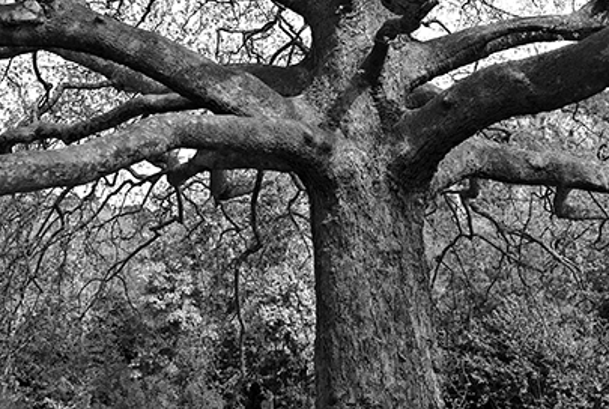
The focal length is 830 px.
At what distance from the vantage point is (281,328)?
1779cm

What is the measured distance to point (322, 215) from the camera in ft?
26.1

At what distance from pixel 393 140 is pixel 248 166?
5.35ft

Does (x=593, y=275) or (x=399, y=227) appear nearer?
(x=399, y=227)

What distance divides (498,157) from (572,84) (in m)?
2.16

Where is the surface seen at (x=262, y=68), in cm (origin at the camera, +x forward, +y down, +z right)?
(927, -153, -48)

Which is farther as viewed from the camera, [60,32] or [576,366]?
[576,366]

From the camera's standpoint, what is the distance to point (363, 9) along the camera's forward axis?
28.4ft

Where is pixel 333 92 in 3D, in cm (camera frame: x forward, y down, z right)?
(829, -112, 28)

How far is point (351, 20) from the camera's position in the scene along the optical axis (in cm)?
860

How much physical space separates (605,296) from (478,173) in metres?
10.4

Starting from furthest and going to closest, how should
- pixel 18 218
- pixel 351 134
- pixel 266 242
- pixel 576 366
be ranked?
pixel 576 366 → pixel 266 242 → pixel 18 218 → pixel 351 134

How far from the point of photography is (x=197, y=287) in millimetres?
17500

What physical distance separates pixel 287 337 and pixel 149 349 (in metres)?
2.89

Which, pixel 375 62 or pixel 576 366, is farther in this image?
pixel 576 366

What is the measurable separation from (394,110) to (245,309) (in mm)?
9056

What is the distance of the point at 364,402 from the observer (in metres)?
7.31

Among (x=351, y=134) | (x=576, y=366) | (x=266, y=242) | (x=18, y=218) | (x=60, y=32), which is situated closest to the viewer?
(x=60, y=32)

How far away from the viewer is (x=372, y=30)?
8.73 meters

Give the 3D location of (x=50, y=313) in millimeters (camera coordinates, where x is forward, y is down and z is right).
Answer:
(12303, 1576, -3721)

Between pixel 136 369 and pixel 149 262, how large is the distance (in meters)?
2.31

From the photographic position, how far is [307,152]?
25.3 feet

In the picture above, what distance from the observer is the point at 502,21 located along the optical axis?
27.0ft
